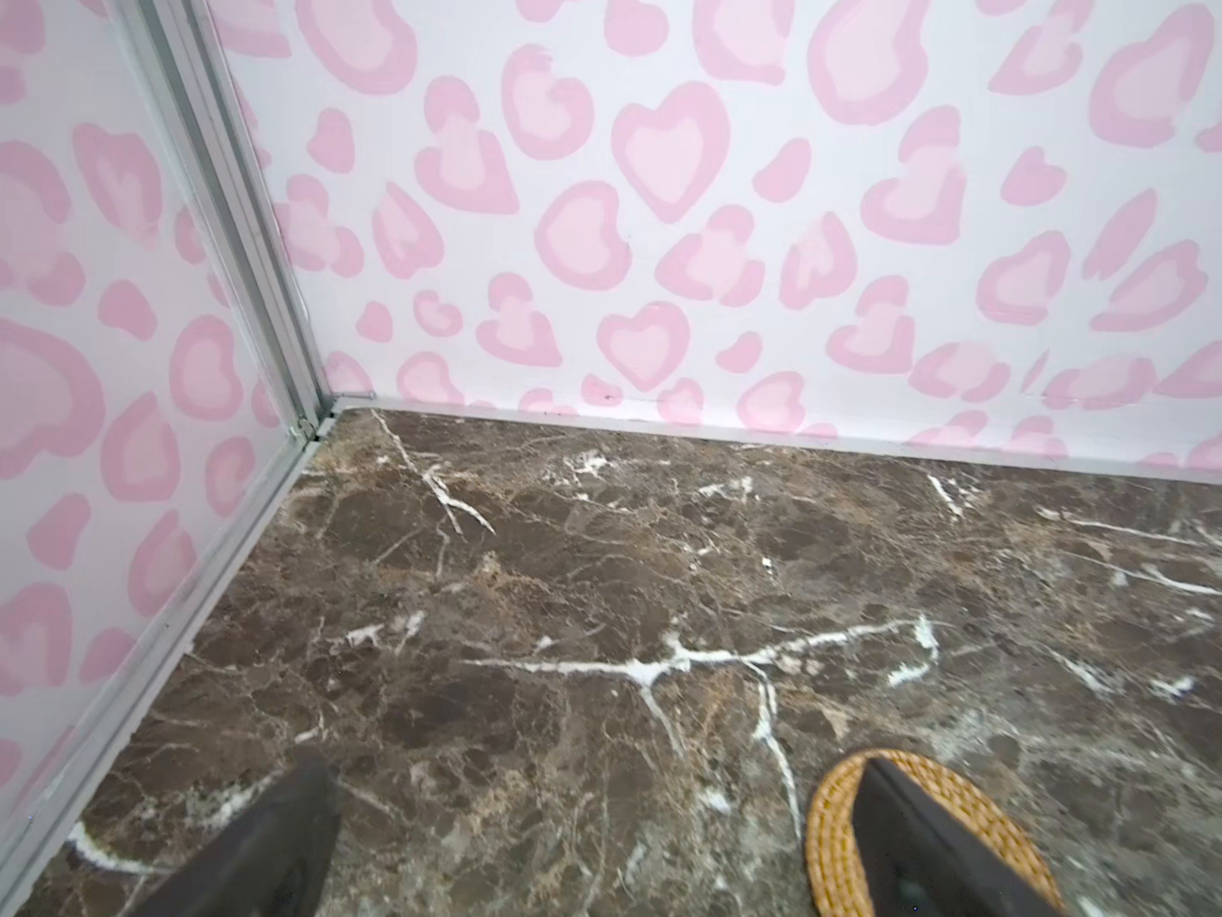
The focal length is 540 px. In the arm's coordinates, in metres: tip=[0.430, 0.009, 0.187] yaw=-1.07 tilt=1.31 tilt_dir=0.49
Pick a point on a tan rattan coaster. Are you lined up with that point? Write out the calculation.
Tan rattan coaster: at (833, 864)
Where the gripper would land if lowered straight down: below the picture
Error right in the picture ≈ 0.115 m
Error up in the picture ≈ 0.033 m
Picture right, in the arm's axes = (cos(yaw), sin(yaw)) = (cos(-1.07), sin(-1.07)) = (0.480, -0.877)
Picture up, in the arm's axes = (-sin(yaw), cos(yaw)) = (0.877, 0.480)
Move = error right * picture right + error up * picture up = 0.115 * (0.480, -0.877) + 0.033 * (0.877, 0.480) = (0.084, -0.085) m
Goal = tip + move = (0.430, 0.009) + (0.084, -0.085) = (0.514, -0.076) m
Distance to move = sqrt(0.084^2 + (-0.085)^2) = 0.120 m
Lined up (within 0.02 m)? 0.120 >= 0.02, so no
